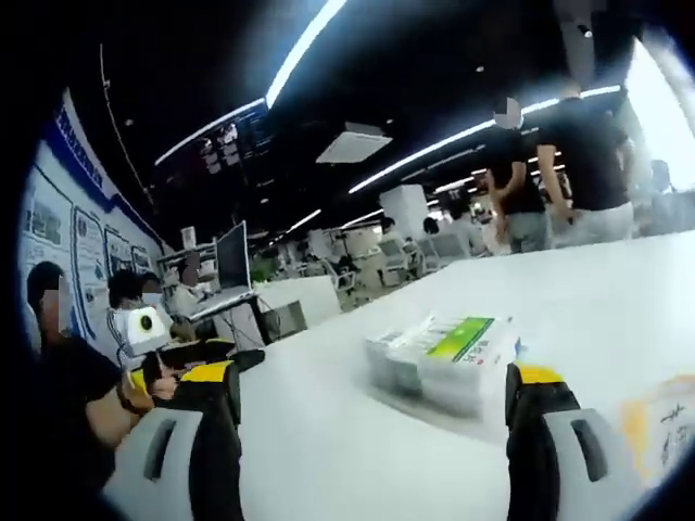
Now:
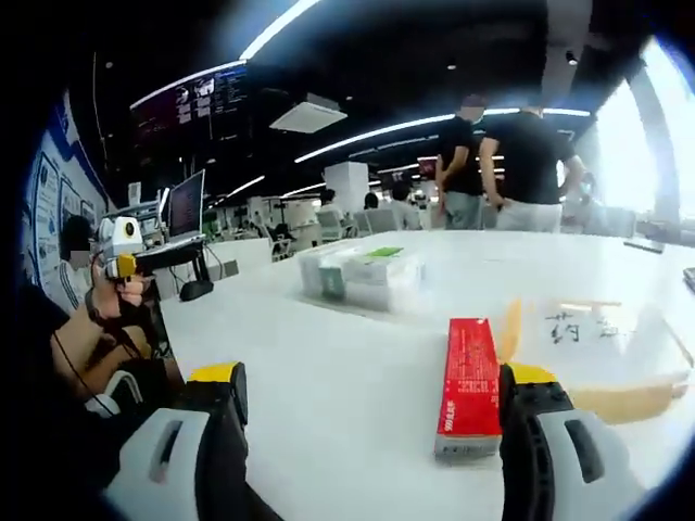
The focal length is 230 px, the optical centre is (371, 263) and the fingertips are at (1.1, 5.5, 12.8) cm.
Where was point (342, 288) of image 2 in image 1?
[418, 383]
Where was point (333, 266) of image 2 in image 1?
[407, 361]
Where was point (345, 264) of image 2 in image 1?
[422, 359]
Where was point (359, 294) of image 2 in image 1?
[441, 395]
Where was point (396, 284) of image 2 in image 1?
[488, 389]
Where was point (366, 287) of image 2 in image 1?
[449, 388]
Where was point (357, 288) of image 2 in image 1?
[438, 388]
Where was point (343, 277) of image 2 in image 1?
[420, 374]
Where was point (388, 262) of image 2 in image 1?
[475, 357]
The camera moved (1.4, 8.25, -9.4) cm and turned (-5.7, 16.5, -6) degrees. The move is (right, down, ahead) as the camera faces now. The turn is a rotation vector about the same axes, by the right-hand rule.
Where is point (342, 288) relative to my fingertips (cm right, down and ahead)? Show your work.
Match in image 1: (418, 383)
Lens distortion: too large to triangulate
Depth by eye ≈ 34.9 cm
Right of the camera = (x − centre x) × depth ÷ focal length = (342 − 371) × 34.9 ÷ 230 = -4.4 cm
Down from the camera = (y − centre y) × depth ÷ focal length = (288 − 263) × 34.9 ÷ 230 = 3.8 cm
Offset = (right, down, depth) − fingertips = (-4.4, 3.8, 34.9) − (1.1, 5.5, 12.8) = (-5.5, -1.7, 22.1) cm
Is that point where the fingertips would close? no
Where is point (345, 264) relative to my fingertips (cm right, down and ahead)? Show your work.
Match in image 1: (422, 359)
Lens distortion: too large to triangulate
Depth by eye ≈ 34.3 cm
Right of the camera ≈ -3.8 cm
Down from the camera ≈ 0.0 cm
Offset = (right, down, depth) − fingertips = (-3.8, 0.0, 34.3) − (1.1, 5.5, 12.8) = (-4.9, -5.5, 21.5) cm
Is that point where the fingertips would close? no
